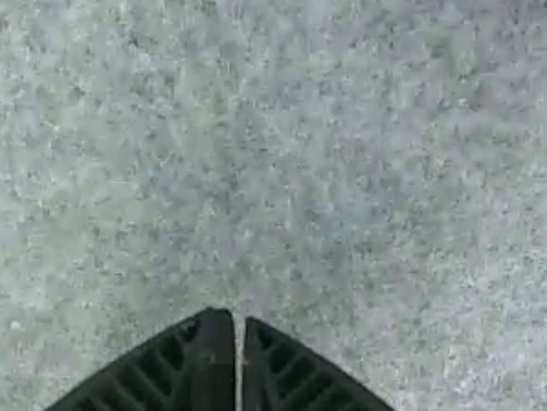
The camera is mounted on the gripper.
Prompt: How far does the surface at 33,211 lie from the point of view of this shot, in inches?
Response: 8.8 inches.

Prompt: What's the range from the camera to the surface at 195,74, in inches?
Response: 8.2 inches.

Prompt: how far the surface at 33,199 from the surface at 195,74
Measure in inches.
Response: 2.2 inches.

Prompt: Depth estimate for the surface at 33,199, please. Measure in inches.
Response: 8.7 inches.

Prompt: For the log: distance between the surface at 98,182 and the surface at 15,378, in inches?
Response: 2.6 inches.

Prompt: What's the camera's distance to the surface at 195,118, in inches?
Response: 8.3 inches.

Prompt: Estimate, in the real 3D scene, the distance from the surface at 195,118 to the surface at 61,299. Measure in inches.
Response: 2.5 inches.

